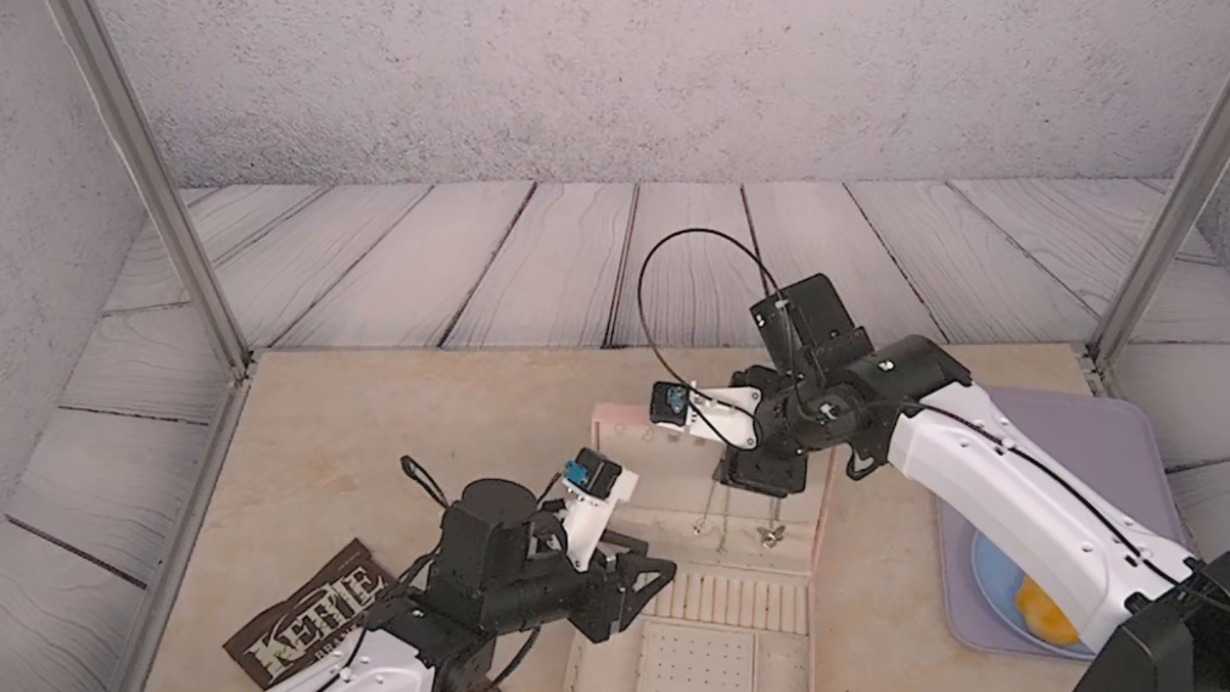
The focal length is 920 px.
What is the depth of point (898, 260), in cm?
116.5
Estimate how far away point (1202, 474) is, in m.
1.083
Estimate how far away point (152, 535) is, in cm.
107.0
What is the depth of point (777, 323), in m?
0.686
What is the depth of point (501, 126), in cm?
102.9
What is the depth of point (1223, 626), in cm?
49.5
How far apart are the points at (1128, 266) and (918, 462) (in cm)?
76.2
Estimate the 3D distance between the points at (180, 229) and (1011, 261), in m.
1.019
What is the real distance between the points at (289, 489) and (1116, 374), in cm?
110.2
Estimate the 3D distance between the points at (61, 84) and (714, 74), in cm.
66.1
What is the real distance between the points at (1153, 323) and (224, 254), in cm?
118.3
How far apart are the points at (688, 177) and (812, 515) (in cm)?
43.1
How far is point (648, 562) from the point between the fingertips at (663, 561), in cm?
5.7
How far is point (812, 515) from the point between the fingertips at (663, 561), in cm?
17.2
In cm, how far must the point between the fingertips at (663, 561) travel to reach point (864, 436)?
25.8
